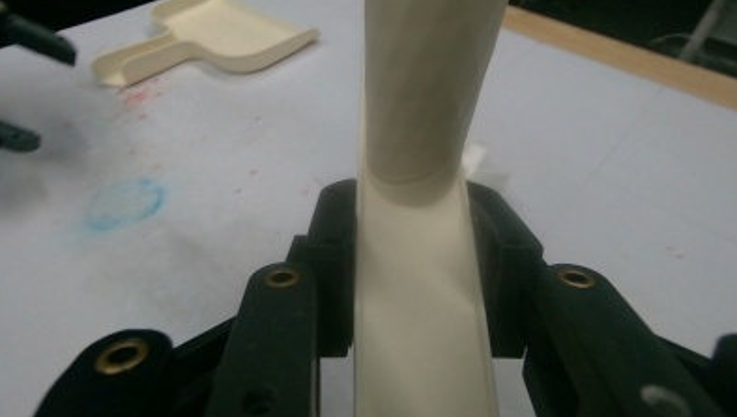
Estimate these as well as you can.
Query: How long would a straight line from the point at (178, 253) to the point at (552, 171) be, in inches?
Result: ~10.0 inches.
Query: Which has the lower depth value, the point at (86, 333) or the point at (202, 230)?
Result: The point at (86, 333).
Query: Is the distance from the camera to the point at (728, 315) greater than the distance to the point at (552, 171)?
Result: No.
Query: How far away from the viewer does the point at (178, 253) sit, in inches?
Result: ~9.7 inches.
Query: Give me the range from the camera to the point at (681, 6). (in inches)
Result: ~52.3 inches.
Query: What is the depth value of the point at (728, 163), in inches?
Result: ~11.3 inches.
Query: Not the pixel distance, the real one: how far is the point at (86, 333) from the point at (728, 163), in inches?
Result: ~16.7 inches.
